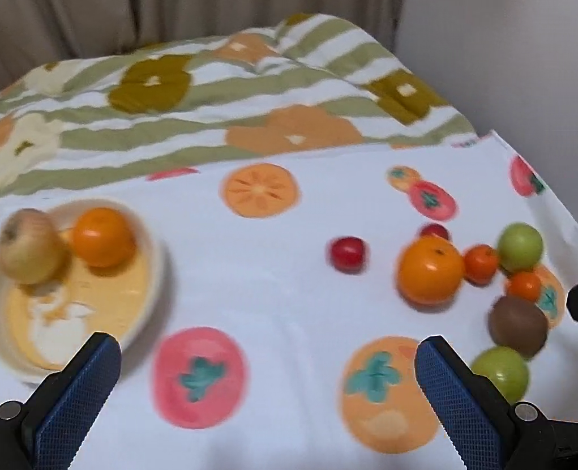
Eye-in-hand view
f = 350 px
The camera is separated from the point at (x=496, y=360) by 21.2 cm.
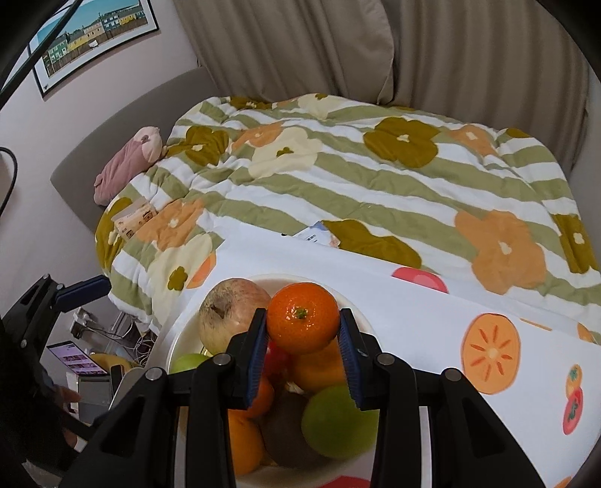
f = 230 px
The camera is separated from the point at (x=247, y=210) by 62.4 cm.
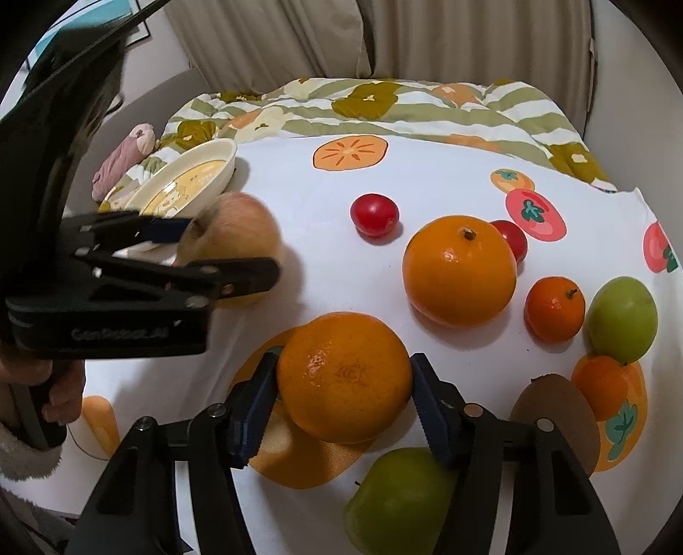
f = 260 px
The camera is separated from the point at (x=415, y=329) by 14.2 cm.
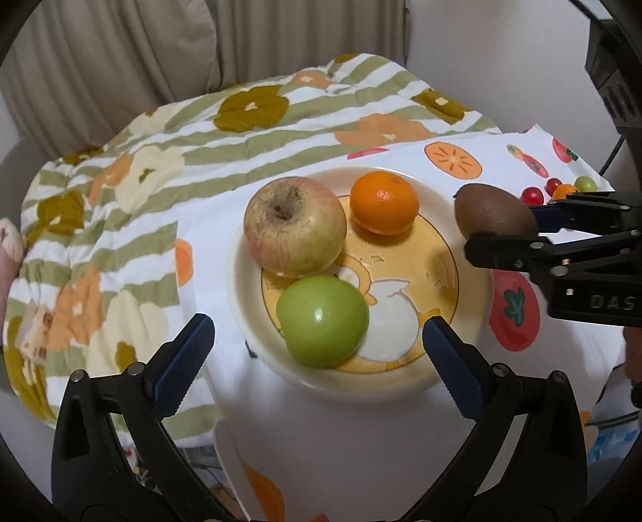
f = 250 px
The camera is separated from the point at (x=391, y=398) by 11.5 cm.
